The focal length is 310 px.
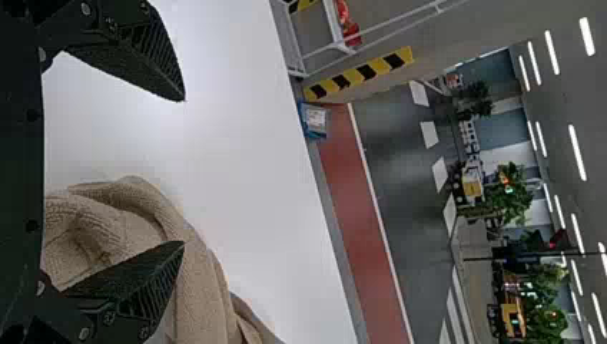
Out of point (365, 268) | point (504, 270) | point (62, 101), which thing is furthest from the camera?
point (504, 270)

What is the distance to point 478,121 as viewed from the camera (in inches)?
493.71

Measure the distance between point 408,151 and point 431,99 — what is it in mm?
4372

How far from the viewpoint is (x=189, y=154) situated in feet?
1.16

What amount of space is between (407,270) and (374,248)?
983 mm

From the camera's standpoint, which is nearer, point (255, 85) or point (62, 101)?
point (62, 101)

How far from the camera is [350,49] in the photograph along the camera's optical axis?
192.2cm

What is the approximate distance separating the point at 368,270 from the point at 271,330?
7.918 feet

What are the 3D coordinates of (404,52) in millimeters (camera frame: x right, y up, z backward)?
(623, 733, -1911)

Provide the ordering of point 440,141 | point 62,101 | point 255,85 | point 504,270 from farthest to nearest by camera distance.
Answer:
point 504,270, point 440,141, point 255,85, point 62,101

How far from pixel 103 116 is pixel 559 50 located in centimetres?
820.8

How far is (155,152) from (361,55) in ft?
6.32

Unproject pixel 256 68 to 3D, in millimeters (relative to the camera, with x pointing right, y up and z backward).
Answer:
(-74, 163, -491)

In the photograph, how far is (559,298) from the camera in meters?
9.87

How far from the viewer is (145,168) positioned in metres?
0.30

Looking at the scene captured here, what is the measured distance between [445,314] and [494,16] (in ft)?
14.31

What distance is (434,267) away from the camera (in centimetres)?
468.2

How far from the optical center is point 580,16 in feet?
6.51

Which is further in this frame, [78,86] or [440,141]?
[440,141]

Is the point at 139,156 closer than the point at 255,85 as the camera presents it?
Yes

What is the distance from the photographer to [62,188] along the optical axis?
24.5cm

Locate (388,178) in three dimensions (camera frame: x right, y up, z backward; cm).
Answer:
(100.9, -9.2, -368.6)

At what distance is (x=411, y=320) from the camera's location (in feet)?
10.84
